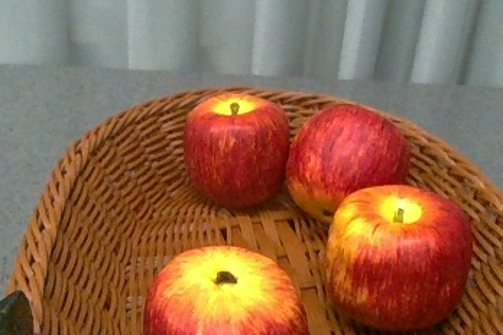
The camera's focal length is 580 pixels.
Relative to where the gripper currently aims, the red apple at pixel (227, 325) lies 3mm to the left and 82mm down.
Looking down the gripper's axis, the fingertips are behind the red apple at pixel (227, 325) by 78mm.
